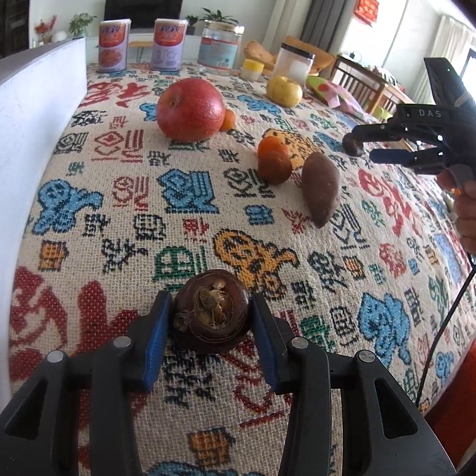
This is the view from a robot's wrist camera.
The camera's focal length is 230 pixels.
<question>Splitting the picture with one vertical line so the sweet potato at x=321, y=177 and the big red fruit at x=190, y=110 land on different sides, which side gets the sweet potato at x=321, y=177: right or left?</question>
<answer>Right</answer>
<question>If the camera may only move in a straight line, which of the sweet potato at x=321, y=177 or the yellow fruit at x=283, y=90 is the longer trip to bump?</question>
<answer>The yellow fruit</answer>
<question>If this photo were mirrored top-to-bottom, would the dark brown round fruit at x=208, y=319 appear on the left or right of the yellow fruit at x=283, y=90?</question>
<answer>Left</answer>
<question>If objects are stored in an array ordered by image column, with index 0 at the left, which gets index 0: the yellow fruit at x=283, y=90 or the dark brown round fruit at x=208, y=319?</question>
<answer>The dark brown round fruit</answer>
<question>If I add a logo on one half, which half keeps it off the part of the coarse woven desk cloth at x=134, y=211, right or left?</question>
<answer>Right</answer>
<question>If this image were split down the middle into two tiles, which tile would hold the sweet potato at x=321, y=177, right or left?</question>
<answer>Right</answer>
